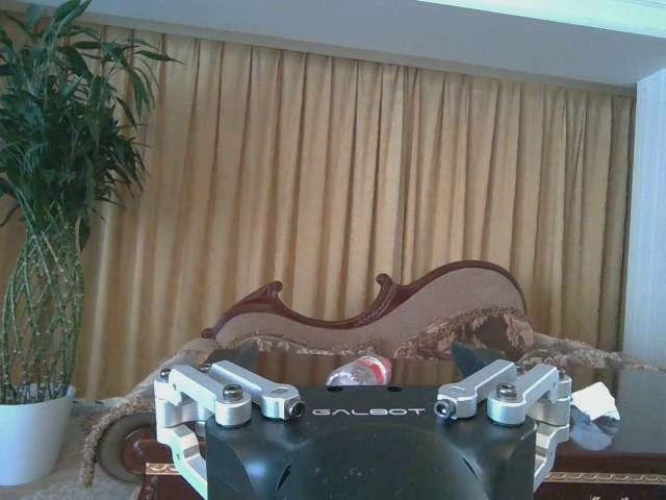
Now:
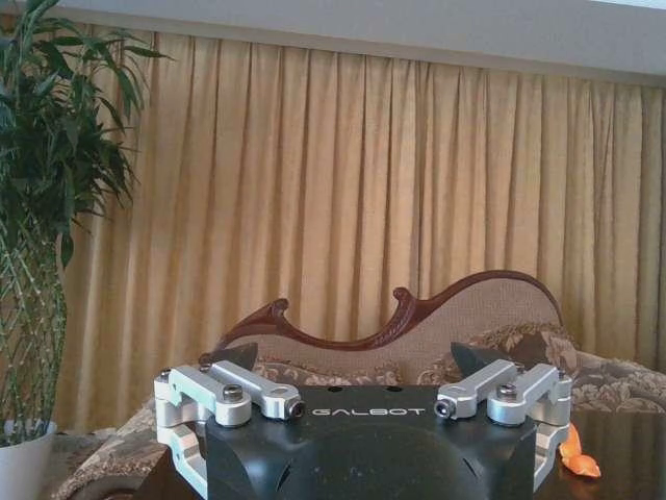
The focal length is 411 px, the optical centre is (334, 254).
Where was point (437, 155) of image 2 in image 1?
[422, 154]
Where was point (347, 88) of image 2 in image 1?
[340, 90]
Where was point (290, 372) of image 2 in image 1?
[283, 345]
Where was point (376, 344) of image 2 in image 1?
[360, 323]
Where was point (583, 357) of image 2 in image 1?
[539, 337]
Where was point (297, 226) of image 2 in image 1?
[291, 217]
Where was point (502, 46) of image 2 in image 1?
[481, 56]
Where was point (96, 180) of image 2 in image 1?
[110, 171]
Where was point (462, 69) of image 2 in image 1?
[447, 74]
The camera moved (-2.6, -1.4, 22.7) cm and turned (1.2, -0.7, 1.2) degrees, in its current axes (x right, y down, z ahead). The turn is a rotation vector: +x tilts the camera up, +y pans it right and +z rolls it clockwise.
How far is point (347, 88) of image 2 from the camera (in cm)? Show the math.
In image 1: (340, 90)
Lens distortion: small
With the camera's turn undone = (340, 90) rotated by (-1.2, 0.7, -1.2) degrees = (342, 100)
Disparity in y = 100 - 88 = 12 px
Pixels from centre = 100 - 254 = -154 px
Depth = (focal length · move down - pixels from centre · move ahead) / disparity = (411 · (-1.4) - (-154) · 22.7) / 12 = (-575.4 - (-3495.8)) / 12 = 2920.4 / 12 = 243.4 cm
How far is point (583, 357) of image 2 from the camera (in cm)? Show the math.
In image 1: (539, 337)
Lens distortion: small
With the camera's turn undone = (539, 337) rotated by (-1.2, 0.7, -1.2) degrees = (548, 342)
Disparity in x = 548 - 583 = -35 px
Pixels from centre = 548 - 334 = 214 px
Depth = (focal length · move right - pixels from centre · move ahead) / disparity = (411 · (-2.6) - 214 · 22.7) / (-35) = (-1068.6 - 4857.8) / (-35) = -5926.4 / (-35) = 169.3 cm
